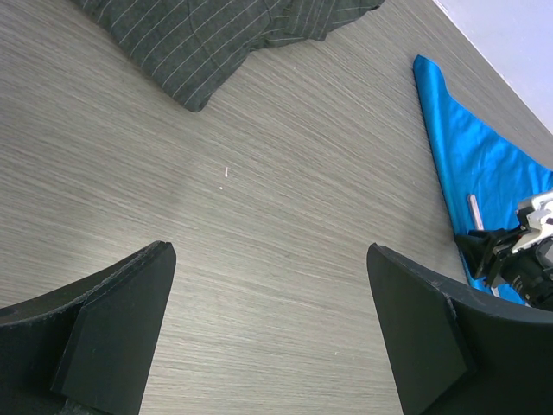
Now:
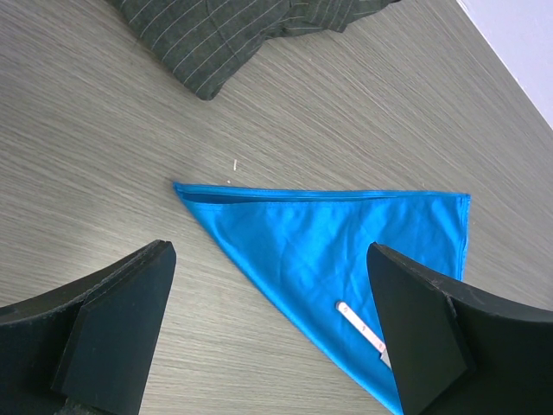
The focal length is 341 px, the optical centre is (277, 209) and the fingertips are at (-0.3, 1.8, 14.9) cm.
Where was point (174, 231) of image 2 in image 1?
[170, 237]
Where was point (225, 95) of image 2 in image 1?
[214, 106]
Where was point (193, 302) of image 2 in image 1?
[192, 304]
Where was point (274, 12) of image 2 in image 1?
[255, 26]
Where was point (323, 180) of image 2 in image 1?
[313, 182]
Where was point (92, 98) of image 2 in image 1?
[88, 115]
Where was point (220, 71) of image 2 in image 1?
[206, 84]
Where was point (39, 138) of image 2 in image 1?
[39, 155]
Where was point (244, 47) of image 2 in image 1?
[228, 60]
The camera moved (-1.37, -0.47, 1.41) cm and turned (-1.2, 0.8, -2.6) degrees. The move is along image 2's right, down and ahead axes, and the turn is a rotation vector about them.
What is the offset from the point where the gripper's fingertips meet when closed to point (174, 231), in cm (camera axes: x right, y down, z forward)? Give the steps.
Same point in image 1: (170, 237)
Lens distortion: small
Corrected for the turn = (170, 237) rotated by (1.2, -0.8, 2.6) degrees = (164, 225)
Shift in x = 164 - 174 = -10 px
Pixels from centre = 164 - 277 = -113 px
Depth = (focal length * move right - pixels from centre * move ahead) / shift = (341 * (-1.37) - (-113) * 1.41) / (-10) = (-467.17 - (-159.33)) / (-10) = -307.84 / (-10) = 30.8 cm
Right of the camera = (x - centre x) * depth / focal length = (174 - 277) * 30.8 / 341 = -9.3 cm
Down from the camera = (y - centre y) * depth / focal length = (231 - 209) * 30.8 / 341 = 2.0 cm
Offset = (right, down, depth) - fingertips = (-9.3, 2.0, 30.8) - (-0.3, 1.8, 14.9) = (-9.0, 0.2, 15.9) cm
Between the fingers? no
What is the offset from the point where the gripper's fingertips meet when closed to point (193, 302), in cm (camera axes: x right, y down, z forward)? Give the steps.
Same point in image 1: (192, 304)
Lens distortion: small
Corrected for the turn = (192, 304) rotated by (1.2, -0.8, 2.6) degrees = (183, 293)
Shift in x = 183 - 193 = -10 px
Pixels from centre = 183 - 277 = -94 px
Depth = (focal length * move right - pixels from centre * move ahead) / shift = (341 * (-1.37) - (-94) * 1.41) / (-10) = (-467.17 - (-132.54)) / (-10) = -334.63 / (-10) = 33.5 cm
Right of the camera = (x - centre x) * depth / focal length = (193 - 277) * 33.5 / 341 = -8.3 cm
Down from the camera = (y - centre y) * depth / focal length = (302 - 209) * 33.5 / 341 = 9.1 cm
Offset = (right, down, depth) - fingertips = (-8.3, 9.1, 33.5) - (-0.3, 1.8, 14.9) = (-8.0, 7.3, 18.6) cm
Between the fingers? no
